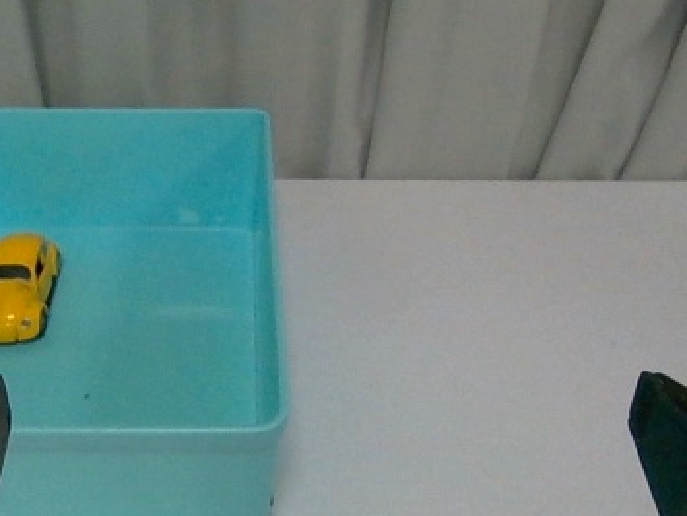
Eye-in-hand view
[request] Is the bin at x=202, y=499 further left than the gripper is? True or false?
[reply] True
[request] what sideways move puts the gripper in line with the toy at x=16, y=286 in mm?
[reply] left by 147
[request] Is the toy at x=16, y=286 beyond where the jaws end up after a 200 millimetres advance along their pointing direction? True or false?
[reply] True
[request] Looking at the wrist feed, should the fingers be moved up or down to point at the bin at x=202, y=499?
[reply] down
[request] What forward advance puts the fingertips level with the bin at x=202, y=499 in mm? Digits only.
[reply] 148
